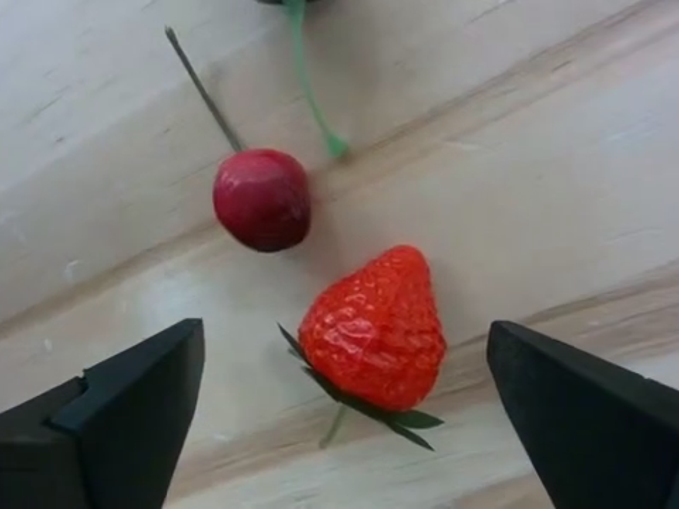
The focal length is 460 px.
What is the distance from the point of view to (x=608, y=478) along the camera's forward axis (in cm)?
7.4

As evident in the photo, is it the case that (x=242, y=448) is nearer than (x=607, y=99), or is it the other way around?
(x=607, y=99)

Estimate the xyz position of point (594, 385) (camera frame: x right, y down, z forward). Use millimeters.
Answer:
(41, 21, 76)

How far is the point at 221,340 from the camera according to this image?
0.123 meters

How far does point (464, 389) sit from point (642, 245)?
0.055 metres

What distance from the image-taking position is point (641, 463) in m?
0.067

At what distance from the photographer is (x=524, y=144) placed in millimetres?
105

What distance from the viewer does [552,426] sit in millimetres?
86

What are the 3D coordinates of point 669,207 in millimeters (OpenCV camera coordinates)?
(74, -11, 108)

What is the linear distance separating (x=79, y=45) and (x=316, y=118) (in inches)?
2.26

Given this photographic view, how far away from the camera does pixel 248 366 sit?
0.410 feet

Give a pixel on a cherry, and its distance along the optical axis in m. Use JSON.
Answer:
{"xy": [262, 198], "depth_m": 0.091}

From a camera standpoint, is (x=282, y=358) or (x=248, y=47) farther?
(x=282, y=358)

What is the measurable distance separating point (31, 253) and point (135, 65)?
0.058 m

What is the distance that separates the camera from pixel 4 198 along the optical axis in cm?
11.3

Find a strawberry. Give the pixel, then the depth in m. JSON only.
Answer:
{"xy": [376, 330], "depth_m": 0.090}

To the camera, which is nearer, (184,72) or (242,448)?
(184,72)

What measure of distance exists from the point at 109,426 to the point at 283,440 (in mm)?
78

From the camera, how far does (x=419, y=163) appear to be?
0.107 meters
